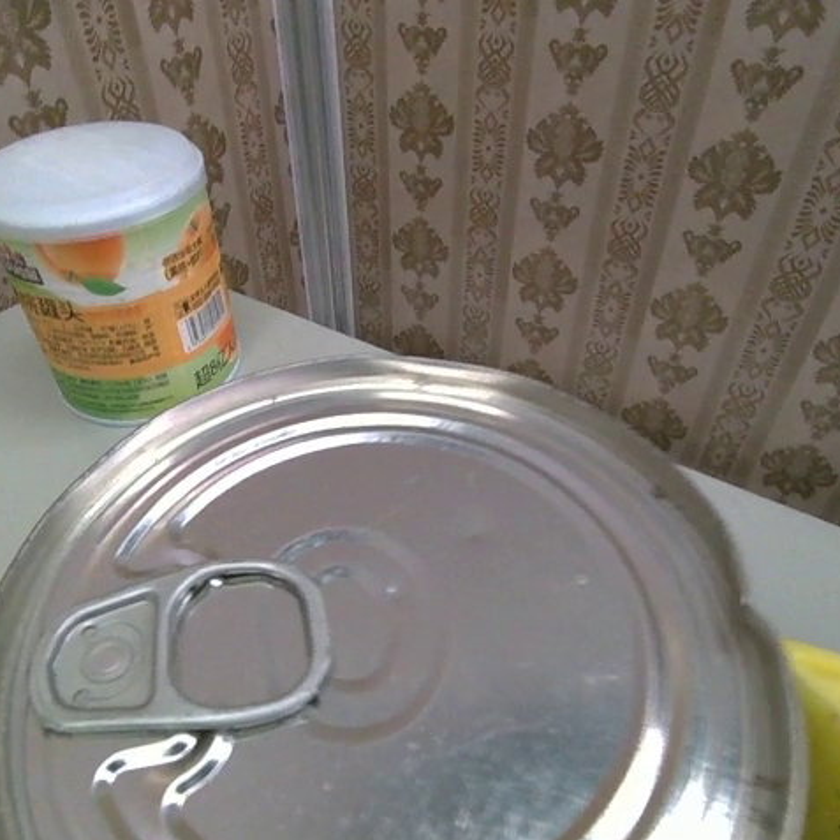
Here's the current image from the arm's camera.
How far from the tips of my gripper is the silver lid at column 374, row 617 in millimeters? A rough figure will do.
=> 23mm
